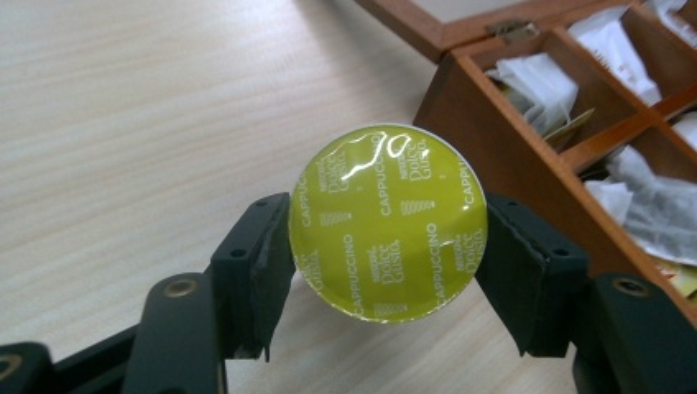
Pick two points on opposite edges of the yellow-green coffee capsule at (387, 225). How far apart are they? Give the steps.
True span ≈ 4.9 cm
Endpoints: (387, 125), (387, 320)
Span in pixels = 320 - 125 = 195 px
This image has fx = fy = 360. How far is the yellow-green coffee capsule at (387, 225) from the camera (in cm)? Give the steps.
Depth = focal length · true span / span in pixels = 360 · 4.9 / 195 = 9.0 cm
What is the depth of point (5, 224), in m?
0.140
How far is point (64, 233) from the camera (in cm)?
14.1
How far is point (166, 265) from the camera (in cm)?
14.2
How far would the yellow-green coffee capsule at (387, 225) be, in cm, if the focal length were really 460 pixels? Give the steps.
Depth = focal length · true span / span in pixels = 460 · 4.9 / 195 = 11.6 cm
